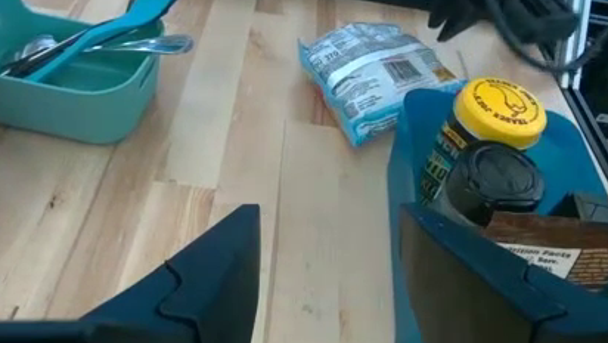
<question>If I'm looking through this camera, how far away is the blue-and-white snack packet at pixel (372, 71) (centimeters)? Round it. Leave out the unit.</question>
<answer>38</answer>
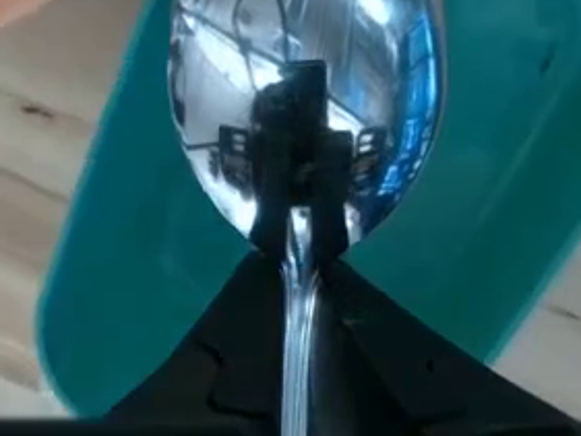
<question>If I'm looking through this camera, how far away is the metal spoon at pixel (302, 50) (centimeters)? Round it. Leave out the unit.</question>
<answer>9</answer>
